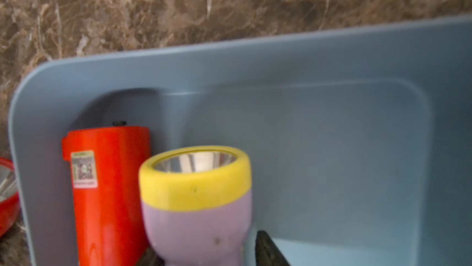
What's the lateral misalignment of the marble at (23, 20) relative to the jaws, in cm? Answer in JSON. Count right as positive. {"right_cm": -11.6}
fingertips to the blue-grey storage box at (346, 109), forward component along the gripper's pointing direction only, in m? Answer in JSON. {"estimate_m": 0.023}
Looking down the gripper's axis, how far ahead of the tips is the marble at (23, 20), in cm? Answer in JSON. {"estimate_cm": 6.7}
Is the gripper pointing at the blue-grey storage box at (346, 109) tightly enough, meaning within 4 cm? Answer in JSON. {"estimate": false}
